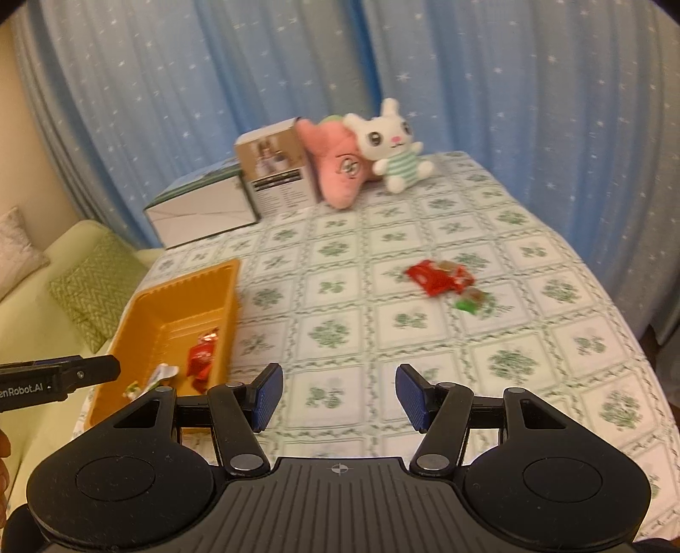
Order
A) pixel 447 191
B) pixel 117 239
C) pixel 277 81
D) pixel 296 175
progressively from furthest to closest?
pixel 117 239 > pixel 277 81 > pixel 296 175 > pixel 447 191

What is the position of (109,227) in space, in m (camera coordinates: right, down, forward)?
(-1.171, -0.343, 1.292)

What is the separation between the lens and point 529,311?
336mm

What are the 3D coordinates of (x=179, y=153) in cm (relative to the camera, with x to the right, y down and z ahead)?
(-58.3, -51.6, 97.9)

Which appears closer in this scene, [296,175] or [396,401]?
[396,401]

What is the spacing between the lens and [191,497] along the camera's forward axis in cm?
4.4

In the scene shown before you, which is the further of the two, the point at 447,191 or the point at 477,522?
the point at 447,191

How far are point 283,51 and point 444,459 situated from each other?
95.6 centimetres

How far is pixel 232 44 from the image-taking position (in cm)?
68.8

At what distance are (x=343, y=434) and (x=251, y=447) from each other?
0.835ft

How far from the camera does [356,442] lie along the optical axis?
0.283 metres

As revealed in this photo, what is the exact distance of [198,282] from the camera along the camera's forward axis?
0.469 m

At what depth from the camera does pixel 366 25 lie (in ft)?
1.836

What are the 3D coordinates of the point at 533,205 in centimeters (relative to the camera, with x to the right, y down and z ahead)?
(59.5, -27.3, 81.8)

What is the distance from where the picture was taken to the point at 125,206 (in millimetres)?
1245

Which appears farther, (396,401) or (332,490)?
(396,401)

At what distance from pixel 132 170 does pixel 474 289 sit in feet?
4.584

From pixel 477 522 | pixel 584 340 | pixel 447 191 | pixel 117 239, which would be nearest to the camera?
pixel 477 522

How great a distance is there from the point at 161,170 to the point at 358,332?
113.7cm

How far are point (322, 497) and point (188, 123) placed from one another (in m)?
1.143

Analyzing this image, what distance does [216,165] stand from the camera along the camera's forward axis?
2.406 ft

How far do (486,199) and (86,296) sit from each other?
1411 millimetres

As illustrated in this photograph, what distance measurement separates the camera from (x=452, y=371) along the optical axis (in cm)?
31.2
